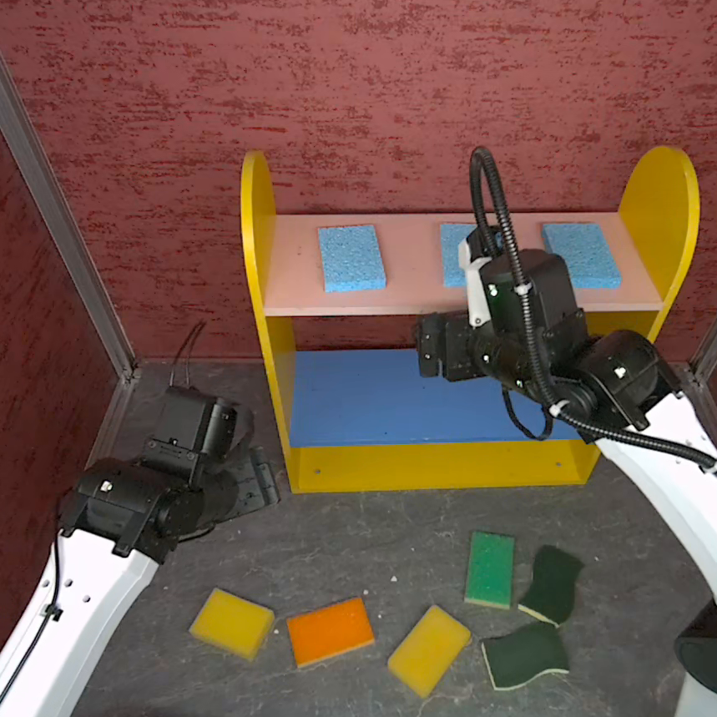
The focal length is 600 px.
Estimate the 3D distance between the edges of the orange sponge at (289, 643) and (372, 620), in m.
0.123
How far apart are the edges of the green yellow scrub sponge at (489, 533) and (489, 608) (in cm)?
11.6
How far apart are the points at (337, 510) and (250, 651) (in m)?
0.267
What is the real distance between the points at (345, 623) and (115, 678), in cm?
33.3
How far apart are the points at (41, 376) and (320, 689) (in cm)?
66.4
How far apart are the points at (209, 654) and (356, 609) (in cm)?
22.1
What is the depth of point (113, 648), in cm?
87.7
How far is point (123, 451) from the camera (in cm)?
111.9
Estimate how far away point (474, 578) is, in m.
0.933
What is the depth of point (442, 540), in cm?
99.1
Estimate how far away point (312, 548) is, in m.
0.976
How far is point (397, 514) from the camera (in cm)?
102.1
